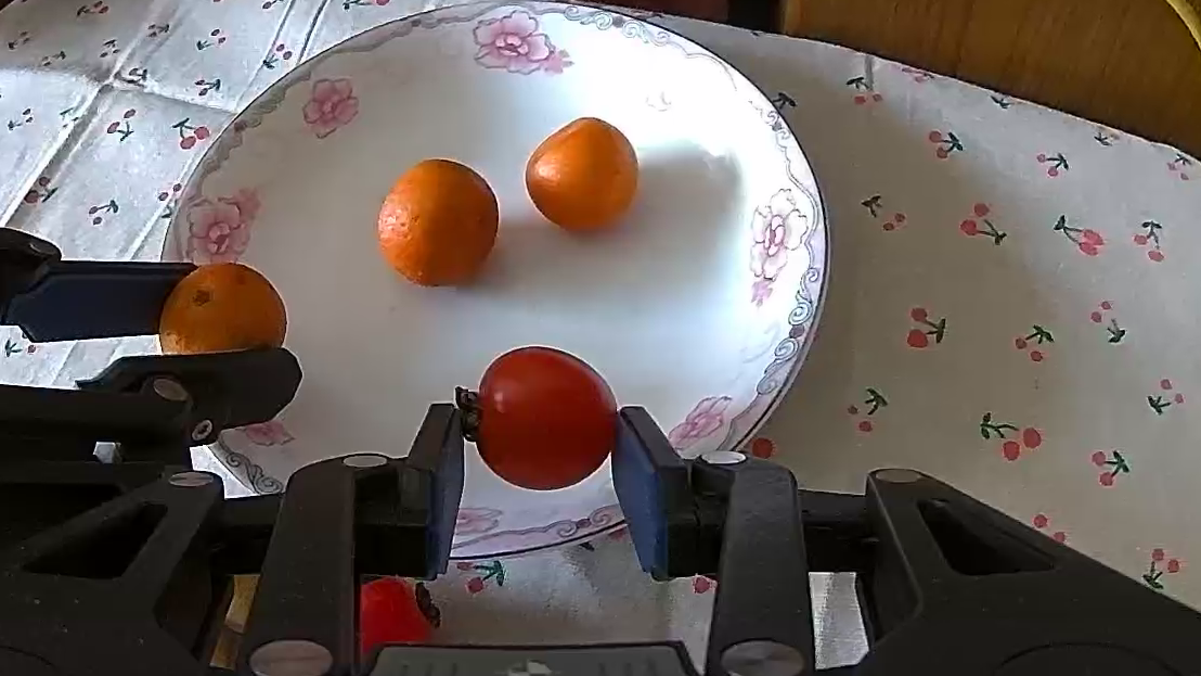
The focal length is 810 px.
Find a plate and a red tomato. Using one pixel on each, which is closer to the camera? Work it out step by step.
Plate: pixel (694, 305), depth ≈ 21.7 cm
Red tomato: pixel (543, 432), depth ≈ 13.8 cm
Comparison: 13.8 < 21.7
Closer to the camera: red tomato
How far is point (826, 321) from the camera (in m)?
0.22
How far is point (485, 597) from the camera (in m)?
0.18
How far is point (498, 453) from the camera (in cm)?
14.0
